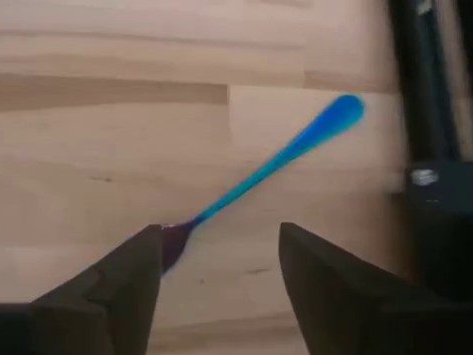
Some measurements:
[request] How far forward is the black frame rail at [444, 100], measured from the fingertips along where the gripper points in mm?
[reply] 132 mm
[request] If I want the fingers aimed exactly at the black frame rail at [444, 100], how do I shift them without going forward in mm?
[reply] 164 mm to the right, then 31 mm up
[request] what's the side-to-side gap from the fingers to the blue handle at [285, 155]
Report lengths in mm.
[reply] 50 mm to the right
